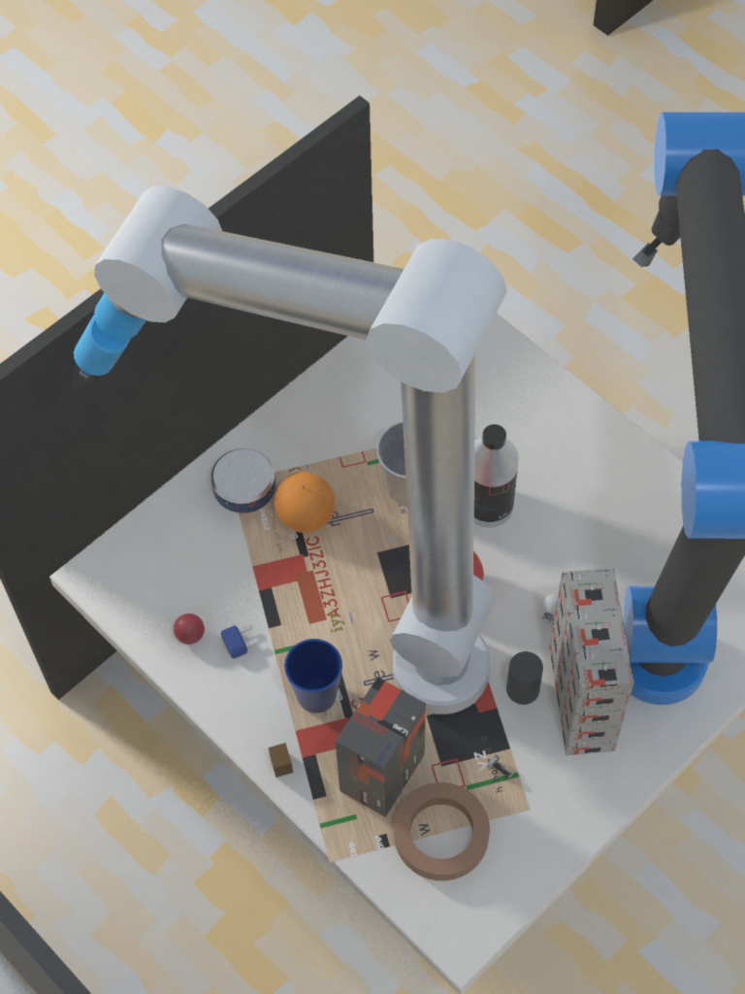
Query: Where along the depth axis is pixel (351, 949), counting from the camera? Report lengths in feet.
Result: 8.8 ft
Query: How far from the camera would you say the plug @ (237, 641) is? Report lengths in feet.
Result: 7.3 ft
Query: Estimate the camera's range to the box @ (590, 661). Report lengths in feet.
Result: 6.6 ft
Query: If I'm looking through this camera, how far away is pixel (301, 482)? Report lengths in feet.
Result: 7.5 ft
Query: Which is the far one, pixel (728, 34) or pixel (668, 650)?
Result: Pixel (728, 34)
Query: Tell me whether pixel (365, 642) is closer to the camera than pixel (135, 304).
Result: No
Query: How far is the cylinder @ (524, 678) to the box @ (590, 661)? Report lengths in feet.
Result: 0.5 ft
